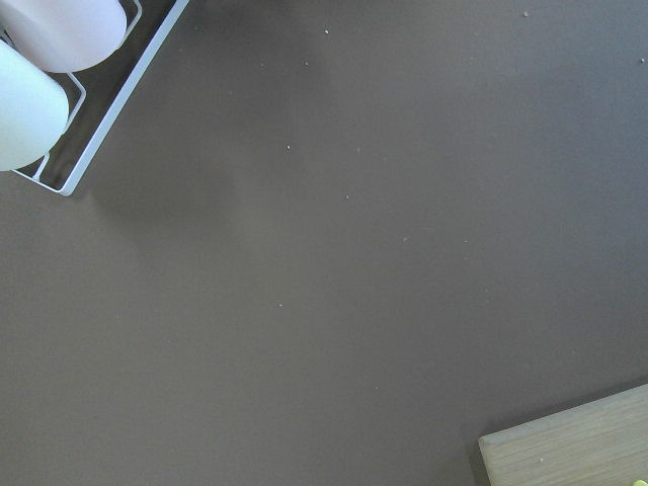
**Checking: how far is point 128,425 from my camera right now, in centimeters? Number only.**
37.4

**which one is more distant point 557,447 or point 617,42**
point 617,42

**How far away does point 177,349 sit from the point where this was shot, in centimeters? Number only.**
38.3

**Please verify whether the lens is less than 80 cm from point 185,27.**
yes

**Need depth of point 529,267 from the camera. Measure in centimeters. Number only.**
39.8

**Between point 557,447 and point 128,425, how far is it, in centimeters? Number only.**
33.7

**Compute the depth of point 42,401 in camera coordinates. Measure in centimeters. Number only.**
37.6

